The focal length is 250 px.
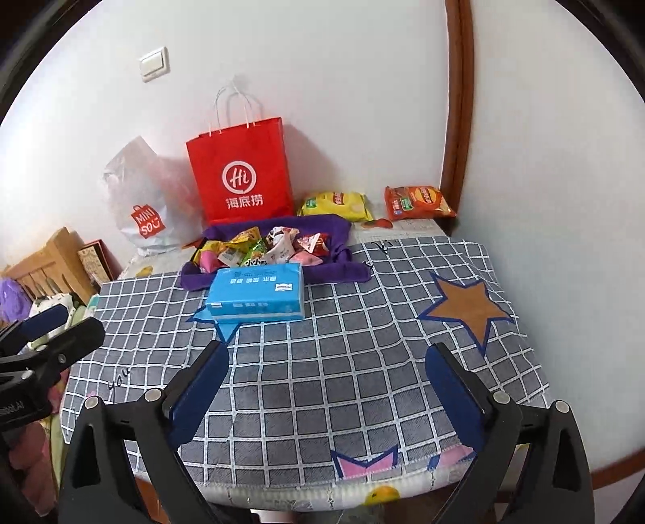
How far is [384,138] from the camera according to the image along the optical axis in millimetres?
591

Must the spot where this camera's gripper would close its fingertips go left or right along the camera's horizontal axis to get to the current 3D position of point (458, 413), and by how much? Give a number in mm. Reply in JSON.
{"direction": "right", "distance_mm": 48}

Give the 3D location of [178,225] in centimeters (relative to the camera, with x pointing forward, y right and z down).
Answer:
(55.3, -38.4, -12.5)

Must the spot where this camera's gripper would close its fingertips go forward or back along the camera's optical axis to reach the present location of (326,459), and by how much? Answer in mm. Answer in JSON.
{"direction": "forward", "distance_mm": 105}

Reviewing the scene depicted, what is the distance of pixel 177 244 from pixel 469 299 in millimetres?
704

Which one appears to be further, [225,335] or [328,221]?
[328,221]

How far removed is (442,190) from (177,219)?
764 millimetres

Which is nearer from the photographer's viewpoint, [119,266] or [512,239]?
[512,239]

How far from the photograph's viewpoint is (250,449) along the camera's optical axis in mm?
241

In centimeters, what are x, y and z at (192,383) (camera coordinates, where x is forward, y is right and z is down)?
(7.5, -4.9, 4.0)

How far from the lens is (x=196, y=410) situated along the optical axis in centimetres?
7.3

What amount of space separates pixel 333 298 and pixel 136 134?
707mm

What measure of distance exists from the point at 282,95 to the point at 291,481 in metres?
0.73

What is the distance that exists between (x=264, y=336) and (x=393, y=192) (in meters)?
0.51

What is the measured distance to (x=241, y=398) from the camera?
0.29 meters

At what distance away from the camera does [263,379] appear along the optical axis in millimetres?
307

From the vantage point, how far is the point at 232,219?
59.7 cm

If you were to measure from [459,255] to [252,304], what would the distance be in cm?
44.4

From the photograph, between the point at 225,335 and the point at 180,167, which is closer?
the point at 225,335

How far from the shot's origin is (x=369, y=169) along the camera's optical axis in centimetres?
65.1

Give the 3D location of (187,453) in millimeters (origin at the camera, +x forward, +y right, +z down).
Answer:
(224, -183, 236)

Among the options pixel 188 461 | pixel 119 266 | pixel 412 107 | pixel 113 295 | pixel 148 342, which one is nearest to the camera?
pixel 188 461

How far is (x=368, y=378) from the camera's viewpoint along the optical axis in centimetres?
30.8

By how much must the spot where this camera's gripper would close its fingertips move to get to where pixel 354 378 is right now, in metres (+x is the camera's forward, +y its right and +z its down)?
(0.181, 0.036, 0.103)

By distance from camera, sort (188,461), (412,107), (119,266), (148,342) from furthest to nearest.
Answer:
(119,266)
(412,107)
(148,342)
(188,461)

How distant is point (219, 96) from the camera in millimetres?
460

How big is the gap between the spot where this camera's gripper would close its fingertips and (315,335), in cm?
25.3
